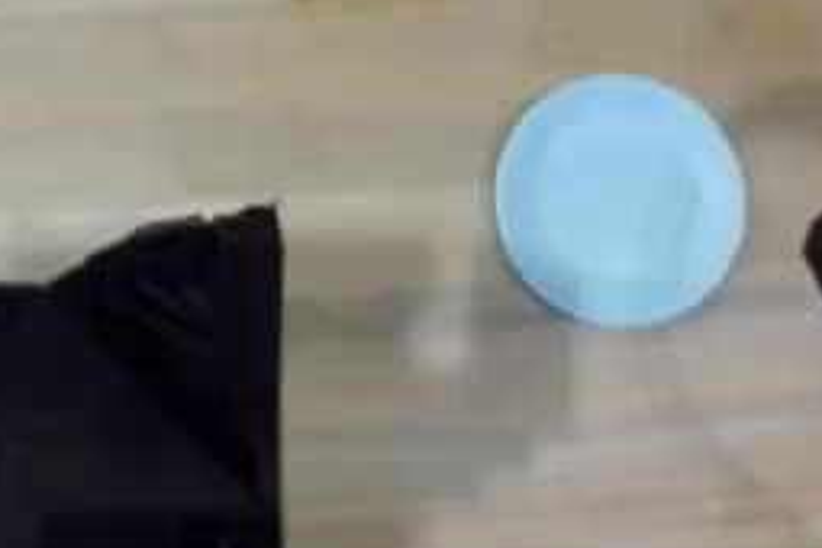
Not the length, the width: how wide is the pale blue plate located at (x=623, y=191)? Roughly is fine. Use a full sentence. The real width of the pale blue plate located at (x=623, y=191) is roughly 4 inches.
